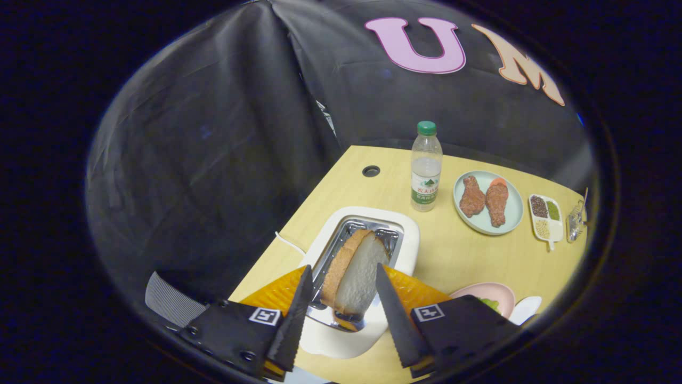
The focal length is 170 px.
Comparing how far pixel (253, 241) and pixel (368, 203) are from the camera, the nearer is pixel (368, 203).
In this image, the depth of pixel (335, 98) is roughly 61.5 centimetres.
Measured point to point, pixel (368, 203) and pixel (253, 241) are 53.9 centimetres apart.
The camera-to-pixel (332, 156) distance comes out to 83.2 centimetres.
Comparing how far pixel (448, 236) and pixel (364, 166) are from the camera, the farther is pixel (364, 166).
